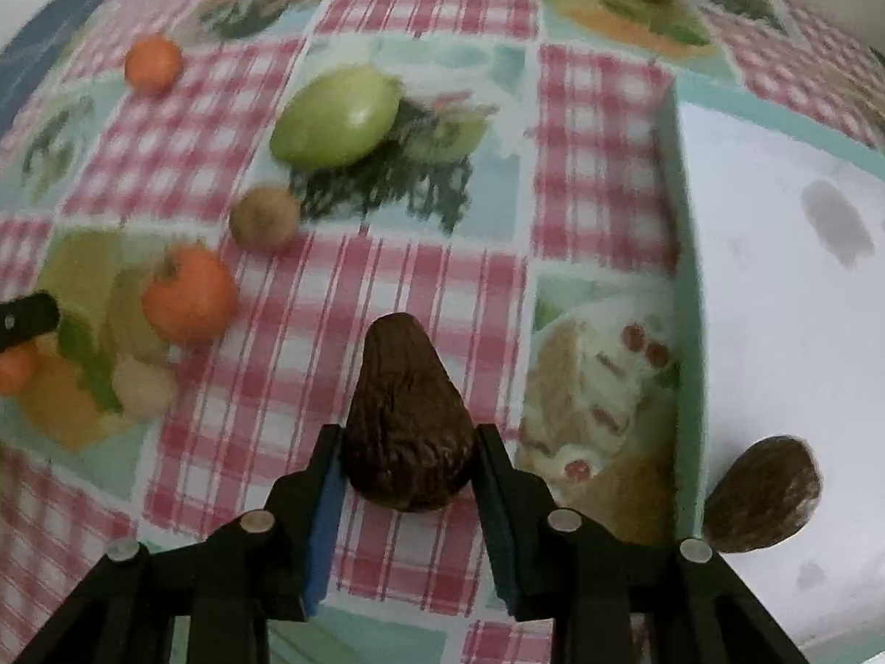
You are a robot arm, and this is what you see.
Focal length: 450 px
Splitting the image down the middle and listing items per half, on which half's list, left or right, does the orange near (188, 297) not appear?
right
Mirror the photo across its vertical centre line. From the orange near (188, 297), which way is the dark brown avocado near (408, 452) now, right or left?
left
